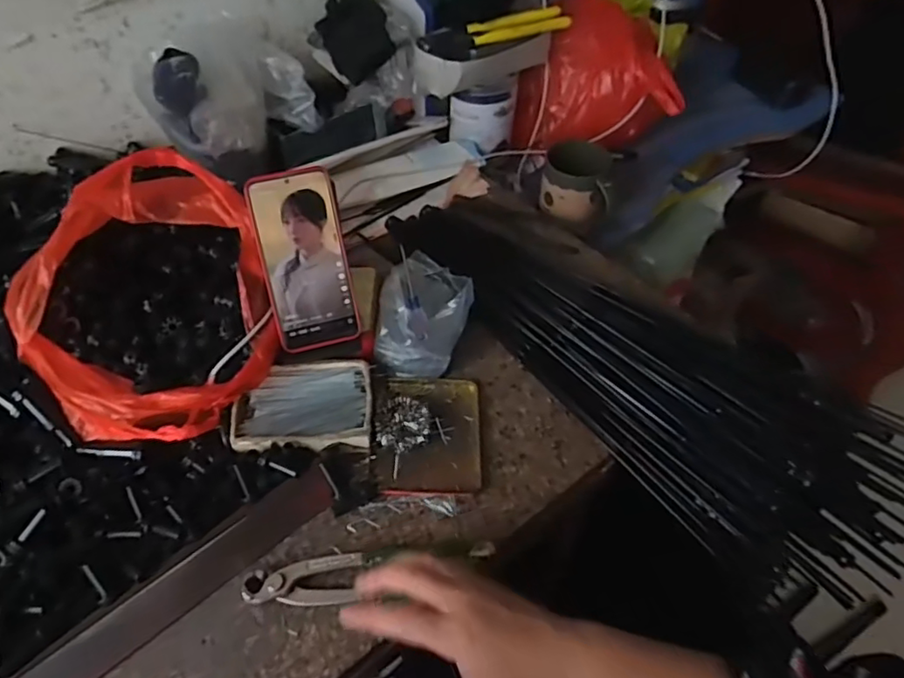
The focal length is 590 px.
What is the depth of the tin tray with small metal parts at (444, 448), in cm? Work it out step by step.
Opposite edges: (431, 380), (431, 495)
Real span ≈ 10.9 cm
Span in pixels = 495 - 380 = 115 px
Distance from the camera = focal length · real span / span in pixels = 590 · 10.9 / 115 = 55.9 cm
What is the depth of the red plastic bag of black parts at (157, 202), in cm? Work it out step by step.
Opposite edges: (141, 149), (141, 441)
Real span ≈ 26.7 cm
Span in pixels = 441 - 149 = 292 px
Distance from the camera = focal length · real span / span in pixels = 590 · 26.7 / 292 = 53.9 cm
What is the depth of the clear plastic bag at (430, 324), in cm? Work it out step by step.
Opposite edges: (419, 253), (419, 379)
Real span ≈ 13.1 cm
Span in pixels = 379 - 253 = 126 px
Distance from the camera = focal length · real span / span in pixels = 590 · 13.1 / 126 = 61.3 cm
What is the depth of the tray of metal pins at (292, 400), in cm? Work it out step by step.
Opposite edges: (232, 409), (372, 405)
Real span ≈ 13.4 cm
Span in pixels = √((372 - 232)² + (409 - 405)²) = 140 px
Distance from the camera = focal length · real span / span in pixels = 590 · 13.4 / 140 = 56.5 cm
